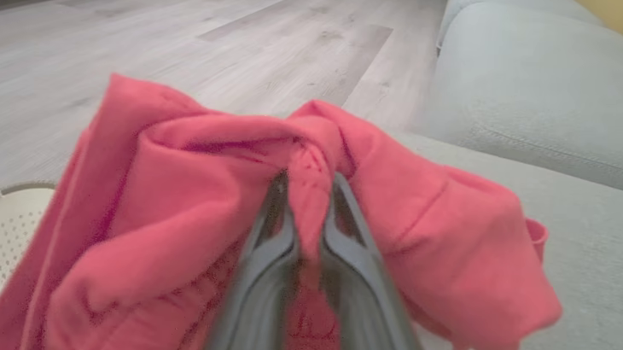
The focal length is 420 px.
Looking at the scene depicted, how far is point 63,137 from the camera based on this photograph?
39.67 inches

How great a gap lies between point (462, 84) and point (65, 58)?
1.31 m

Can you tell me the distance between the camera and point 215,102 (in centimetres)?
127.8

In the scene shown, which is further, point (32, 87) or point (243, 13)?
point (243, 13)

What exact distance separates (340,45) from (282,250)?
1985 millimetres

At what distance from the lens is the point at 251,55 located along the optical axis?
165.9 cm

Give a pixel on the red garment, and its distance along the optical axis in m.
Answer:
(171, 182), 0.092 m

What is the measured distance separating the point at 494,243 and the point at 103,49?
168.0cm

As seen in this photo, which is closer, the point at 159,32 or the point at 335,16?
the point at 159,32

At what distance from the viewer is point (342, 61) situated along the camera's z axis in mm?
1751

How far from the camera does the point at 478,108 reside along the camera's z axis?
64.7 cm

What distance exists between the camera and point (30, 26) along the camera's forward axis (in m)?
1.59

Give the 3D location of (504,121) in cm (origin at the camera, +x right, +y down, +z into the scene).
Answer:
(28.6, -7.9, 61.1)

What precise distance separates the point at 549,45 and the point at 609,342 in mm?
863

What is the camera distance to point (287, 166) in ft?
0.32

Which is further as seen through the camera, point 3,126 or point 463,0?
point 463,0

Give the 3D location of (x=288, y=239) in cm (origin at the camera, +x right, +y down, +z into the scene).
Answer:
(-0.4, 1.2, 8.1)

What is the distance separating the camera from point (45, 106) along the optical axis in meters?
1.12
